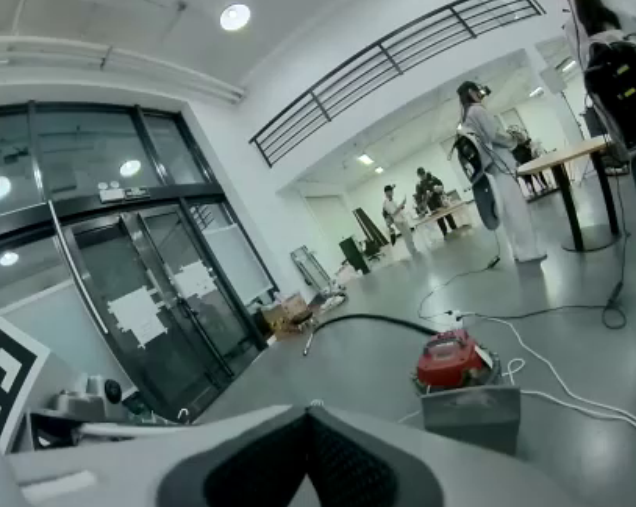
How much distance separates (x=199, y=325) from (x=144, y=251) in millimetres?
1079

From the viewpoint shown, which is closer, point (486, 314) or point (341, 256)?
point (486, 314)

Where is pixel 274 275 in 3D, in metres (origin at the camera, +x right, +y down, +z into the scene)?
(-0.755, 0.370, 4.011)

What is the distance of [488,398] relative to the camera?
48.3cm

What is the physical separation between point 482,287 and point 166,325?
10.265 ft

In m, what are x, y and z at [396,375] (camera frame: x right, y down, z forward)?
(0.502, 0.755, 1.324)

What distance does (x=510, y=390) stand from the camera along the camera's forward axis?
45.3cm

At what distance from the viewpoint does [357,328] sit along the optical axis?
7.760ft

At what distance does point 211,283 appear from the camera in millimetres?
2972

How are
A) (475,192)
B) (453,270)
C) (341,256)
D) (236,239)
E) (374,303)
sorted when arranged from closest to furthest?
(475,192) → (453,270) → (374,303) → (236,239) → (341,256)

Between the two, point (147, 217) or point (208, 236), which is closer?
point (147, 217)

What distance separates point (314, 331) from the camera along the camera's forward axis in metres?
2.869

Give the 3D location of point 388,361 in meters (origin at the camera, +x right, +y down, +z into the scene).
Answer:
(0.504, 0.747, 1.514)

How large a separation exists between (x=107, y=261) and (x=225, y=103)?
4.446 metres

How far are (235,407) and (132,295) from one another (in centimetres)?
157.7

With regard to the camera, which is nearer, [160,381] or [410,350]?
[410,350]

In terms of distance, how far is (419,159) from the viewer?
779.9 cm

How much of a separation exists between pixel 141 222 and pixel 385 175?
7.692 meters

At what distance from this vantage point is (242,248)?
12.578 feet

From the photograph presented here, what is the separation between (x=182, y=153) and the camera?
12.219 feet

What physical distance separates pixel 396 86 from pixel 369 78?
20.37 inches

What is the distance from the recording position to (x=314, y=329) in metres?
2.928

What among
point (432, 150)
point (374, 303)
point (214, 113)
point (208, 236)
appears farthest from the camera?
point (432, 150)
